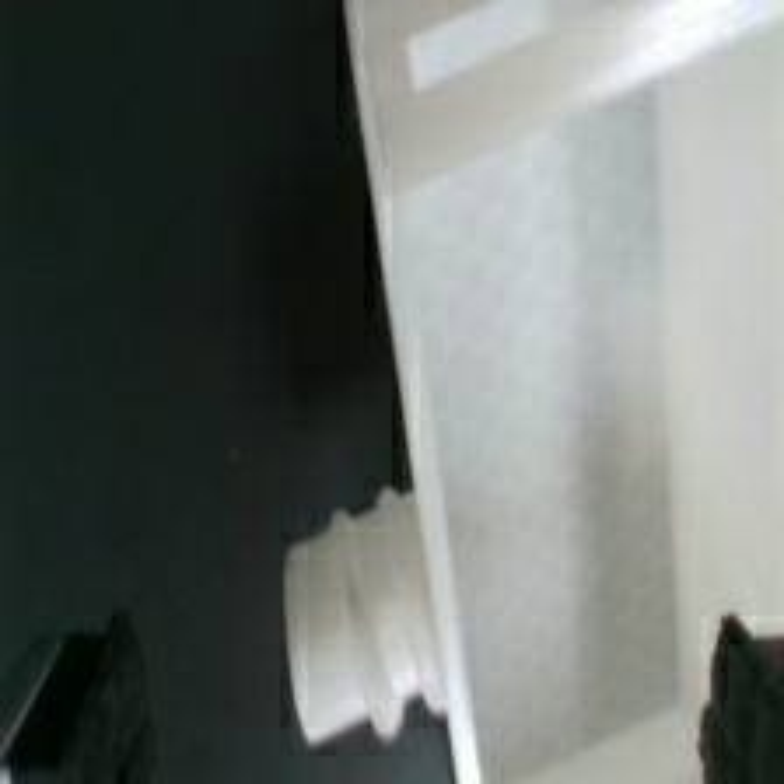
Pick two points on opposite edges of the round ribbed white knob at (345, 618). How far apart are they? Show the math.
Actual size ≈ 2.5 cm
Opposite edges: (287, 626), (429, 607)
Size in the image = √((429 - 287)² + (626 - 607)²) = 143 px
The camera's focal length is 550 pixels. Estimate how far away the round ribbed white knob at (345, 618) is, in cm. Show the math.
Depth = focal length × actual size / size in the image = 550 × 2.5 / 143 = 9.6 cm
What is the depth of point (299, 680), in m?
0.097
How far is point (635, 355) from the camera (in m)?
0.134
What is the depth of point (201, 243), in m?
0.120
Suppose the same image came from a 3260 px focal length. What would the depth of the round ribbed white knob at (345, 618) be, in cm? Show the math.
Depth = focal length × actual size / size in the image = 3260 × 2.5 / 143 = 57.0 cm
